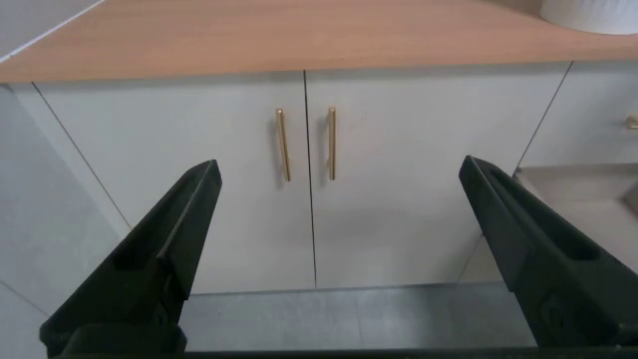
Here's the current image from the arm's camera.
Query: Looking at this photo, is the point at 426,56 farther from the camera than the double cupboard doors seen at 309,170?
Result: No.
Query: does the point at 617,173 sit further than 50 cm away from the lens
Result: Yes.
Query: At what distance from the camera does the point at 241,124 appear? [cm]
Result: 50.6 cm.
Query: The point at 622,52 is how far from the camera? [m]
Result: 0.449 m.
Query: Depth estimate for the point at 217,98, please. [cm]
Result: 46.9 cm.
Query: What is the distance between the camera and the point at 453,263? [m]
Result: 0.863 m.
